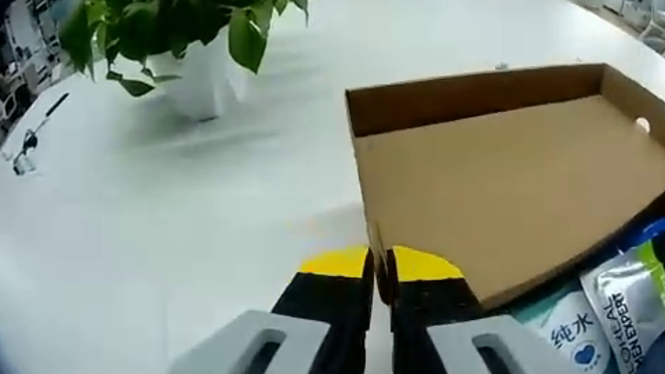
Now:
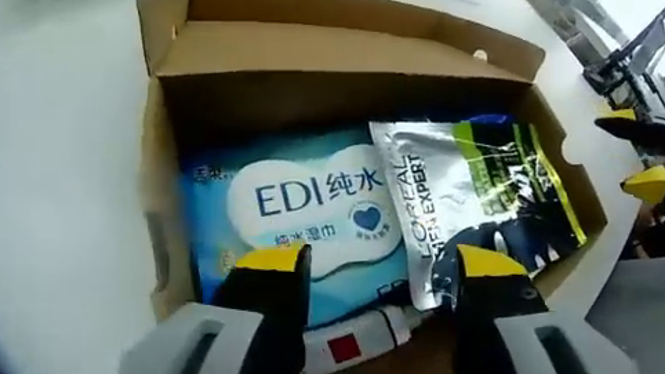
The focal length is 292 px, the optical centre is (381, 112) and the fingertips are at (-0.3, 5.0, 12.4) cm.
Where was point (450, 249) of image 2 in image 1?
[646, 360]
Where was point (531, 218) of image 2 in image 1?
out of view
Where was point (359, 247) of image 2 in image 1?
out of view
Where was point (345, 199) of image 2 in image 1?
[567, 346]
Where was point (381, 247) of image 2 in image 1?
[595, 373]
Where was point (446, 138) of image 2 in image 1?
[636, 266]
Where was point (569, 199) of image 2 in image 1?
out of view
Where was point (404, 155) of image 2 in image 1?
[609, 295]
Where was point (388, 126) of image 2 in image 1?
[593, 271]
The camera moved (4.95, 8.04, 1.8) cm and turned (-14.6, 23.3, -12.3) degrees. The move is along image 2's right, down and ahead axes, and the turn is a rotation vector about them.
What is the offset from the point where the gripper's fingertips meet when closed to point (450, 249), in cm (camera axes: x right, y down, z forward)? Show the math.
Same point in image 1: (646, 360)
Lens distortion: too large to triangulate
Depth by eye: about 14.2 cm
Right of the camera: about 3.7 cm
Down from the camera: about 7.4 cm
From the fingertips = (right, down, depth) - fingertips = (3.7, 7.4, 14.2) - (-0.3, 5.0, 12.4) = (4.0, 2.4, 1.8) cm
Would closing now pinch that exact spot? no
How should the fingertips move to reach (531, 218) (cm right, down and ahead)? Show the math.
Same point in image 1: out of view, so can't triangulate
Depth by eye: about 17.4 cm
Right of the camera: about 10.4 cm
Down from the camera: about 7.4 cm
From the fingertips = (right, down, depth) - fingertips = (10.4, 7.4, 17.4) - (-0.3, 5.0, 12.4) = (10.7, 2.4, 5.0) cm
Would closing now pinch that exact spot? no
